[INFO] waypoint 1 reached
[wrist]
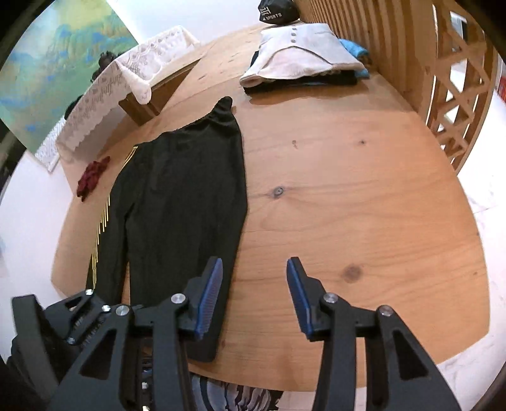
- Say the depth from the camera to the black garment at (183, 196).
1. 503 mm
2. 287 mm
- 2.
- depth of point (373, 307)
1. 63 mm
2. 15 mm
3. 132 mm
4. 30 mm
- 3.
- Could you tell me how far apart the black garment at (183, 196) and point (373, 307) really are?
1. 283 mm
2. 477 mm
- 1.
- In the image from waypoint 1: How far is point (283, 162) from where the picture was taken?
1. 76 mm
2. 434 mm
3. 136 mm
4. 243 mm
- 4.
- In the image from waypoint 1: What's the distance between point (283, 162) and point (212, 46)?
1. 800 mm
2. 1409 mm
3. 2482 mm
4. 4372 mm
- 2.
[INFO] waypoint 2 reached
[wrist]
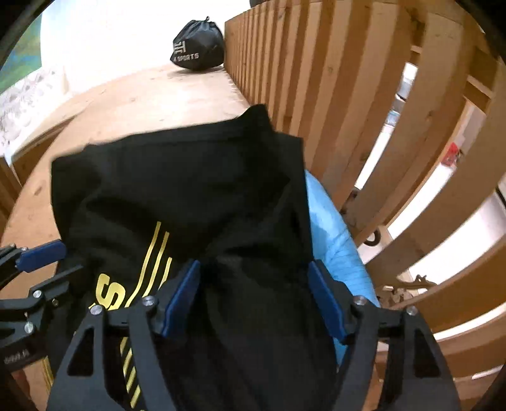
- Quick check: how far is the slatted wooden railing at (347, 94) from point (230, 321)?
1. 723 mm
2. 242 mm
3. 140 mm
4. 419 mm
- 2.
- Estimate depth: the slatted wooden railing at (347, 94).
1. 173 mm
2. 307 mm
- 1.
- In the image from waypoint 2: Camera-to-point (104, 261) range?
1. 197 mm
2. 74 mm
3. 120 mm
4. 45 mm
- 3.
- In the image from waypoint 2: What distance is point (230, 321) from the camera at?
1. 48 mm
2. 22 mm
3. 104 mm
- 3.
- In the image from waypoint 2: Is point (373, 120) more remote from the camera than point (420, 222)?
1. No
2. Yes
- 2.
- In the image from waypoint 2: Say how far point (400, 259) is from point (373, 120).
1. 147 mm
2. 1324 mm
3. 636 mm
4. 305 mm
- 1.
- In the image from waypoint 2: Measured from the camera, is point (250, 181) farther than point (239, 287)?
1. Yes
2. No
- 1.
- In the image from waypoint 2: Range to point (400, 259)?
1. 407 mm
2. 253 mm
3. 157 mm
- 3.
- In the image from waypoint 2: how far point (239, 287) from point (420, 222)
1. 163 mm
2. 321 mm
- 1.
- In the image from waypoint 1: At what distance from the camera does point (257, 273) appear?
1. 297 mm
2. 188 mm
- 2.
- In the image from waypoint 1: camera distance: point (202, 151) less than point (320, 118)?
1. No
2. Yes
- 1.
